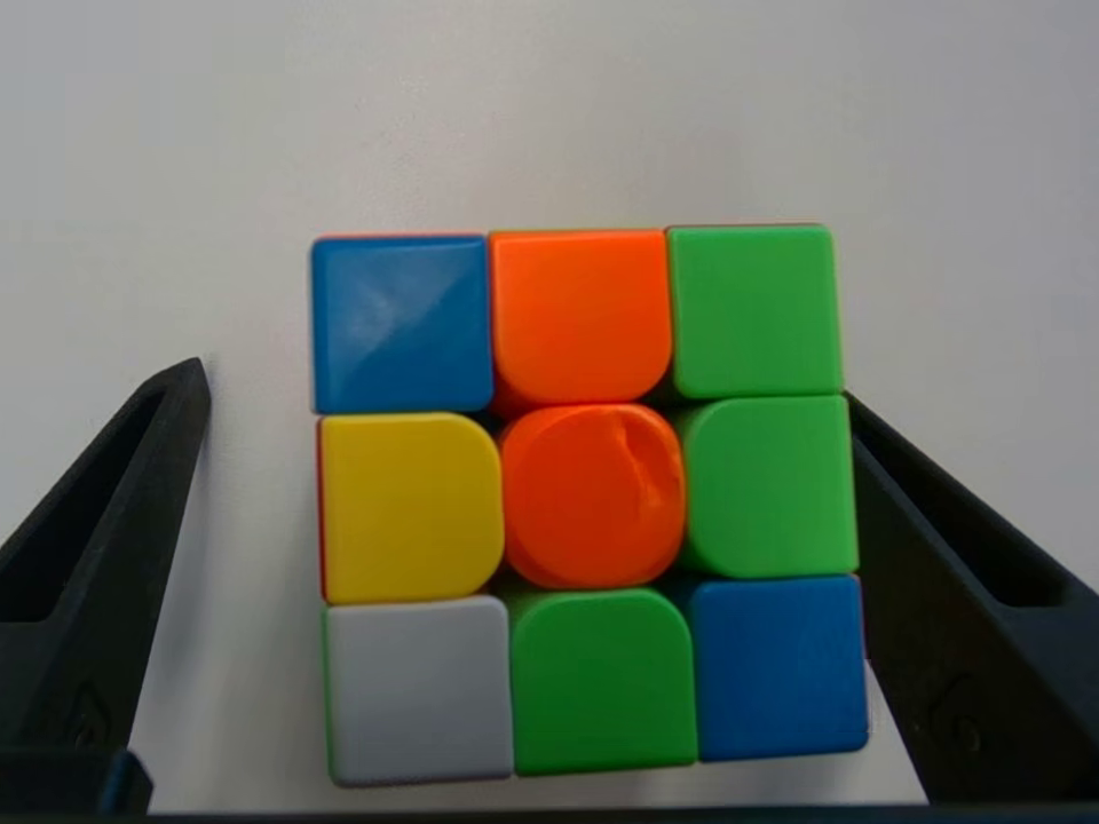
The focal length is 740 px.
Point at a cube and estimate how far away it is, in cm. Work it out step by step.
Location: (585, 502)
Opposite edges: (589, 404), (599, 588)
Size in pixels = sqrt((599 - 589)**2 + (588 - 404)**2) = 184 px
Physical size ~ 1.8 cm
Distance = focal length * physical size / size in pixels = 740 * 1.8 / 184 = 7.2 cm
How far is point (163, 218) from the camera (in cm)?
13.5
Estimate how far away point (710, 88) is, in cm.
14.1
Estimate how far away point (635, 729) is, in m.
0.073
